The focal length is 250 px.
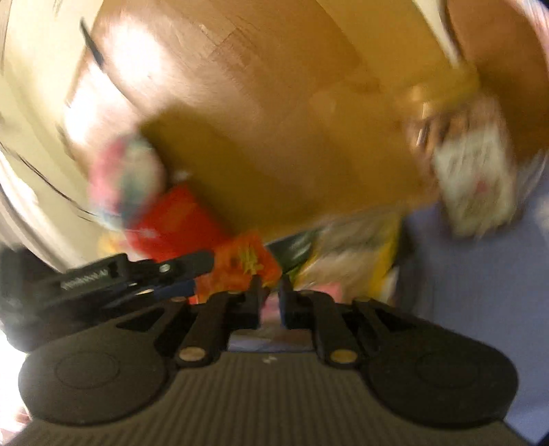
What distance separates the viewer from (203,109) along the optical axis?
1.100 feet

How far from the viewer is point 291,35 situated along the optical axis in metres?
0.226

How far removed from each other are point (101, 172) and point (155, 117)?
4.99 inches

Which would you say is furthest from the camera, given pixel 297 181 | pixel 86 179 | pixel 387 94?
pixel 86 179

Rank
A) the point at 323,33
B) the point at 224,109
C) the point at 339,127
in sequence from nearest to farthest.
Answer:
the point at 323,33 < the point at 339,127 < the point at 224,109

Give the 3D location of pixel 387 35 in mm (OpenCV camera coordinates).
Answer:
(125, -193, 192)

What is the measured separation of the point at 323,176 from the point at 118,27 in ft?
1.316

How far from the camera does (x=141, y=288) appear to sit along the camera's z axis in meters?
0.133

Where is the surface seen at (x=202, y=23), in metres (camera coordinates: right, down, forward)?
(-0.080, -0.243, 0.238)

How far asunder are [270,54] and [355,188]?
8.28 inches

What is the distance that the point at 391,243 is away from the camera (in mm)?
193

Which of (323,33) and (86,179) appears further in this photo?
(86,179)

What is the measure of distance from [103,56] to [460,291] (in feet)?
1.932

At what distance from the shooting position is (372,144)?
0.288m

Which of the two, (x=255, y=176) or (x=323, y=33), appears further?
(x=255, y=176)

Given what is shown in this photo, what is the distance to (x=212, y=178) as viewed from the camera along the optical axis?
0.423 metres

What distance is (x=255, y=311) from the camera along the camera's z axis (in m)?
0.090

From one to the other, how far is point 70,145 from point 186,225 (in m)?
0.486

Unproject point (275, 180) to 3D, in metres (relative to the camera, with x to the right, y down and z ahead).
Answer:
(0.012, -0.060, 0.379)

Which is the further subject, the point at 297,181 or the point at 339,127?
the point at 297,181

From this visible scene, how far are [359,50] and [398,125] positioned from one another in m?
0.098

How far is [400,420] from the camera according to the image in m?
0.032

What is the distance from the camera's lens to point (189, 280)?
0.160 m
